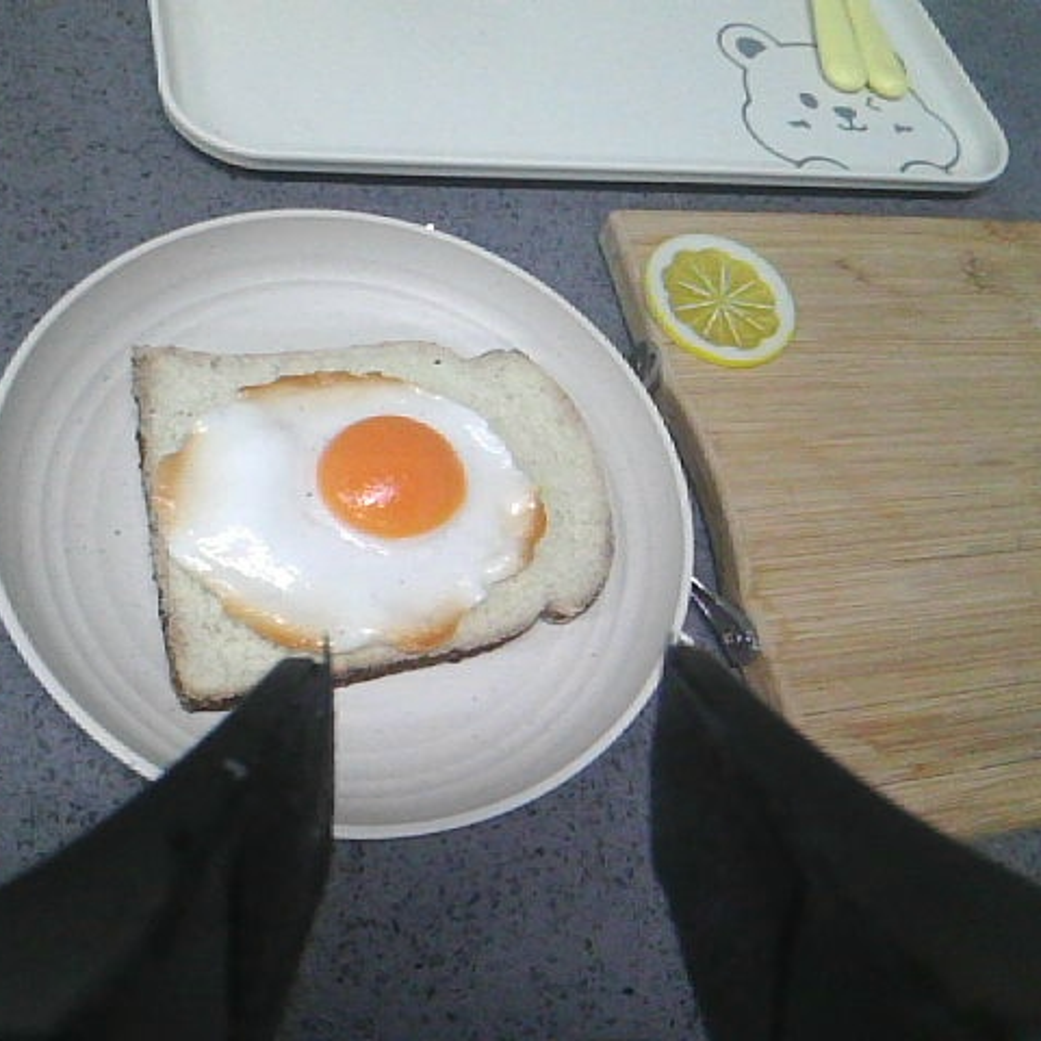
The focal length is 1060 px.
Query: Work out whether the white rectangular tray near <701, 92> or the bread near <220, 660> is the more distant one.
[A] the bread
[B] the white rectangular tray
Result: B
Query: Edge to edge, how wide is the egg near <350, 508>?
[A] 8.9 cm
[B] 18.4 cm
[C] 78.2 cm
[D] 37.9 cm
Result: A
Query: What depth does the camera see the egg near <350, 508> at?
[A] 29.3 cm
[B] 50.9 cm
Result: A
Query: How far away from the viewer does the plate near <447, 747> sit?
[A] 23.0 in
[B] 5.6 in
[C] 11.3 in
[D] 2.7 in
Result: C
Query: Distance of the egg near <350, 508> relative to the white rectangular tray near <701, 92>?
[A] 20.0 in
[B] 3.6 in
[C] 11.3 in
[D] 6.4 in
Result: C
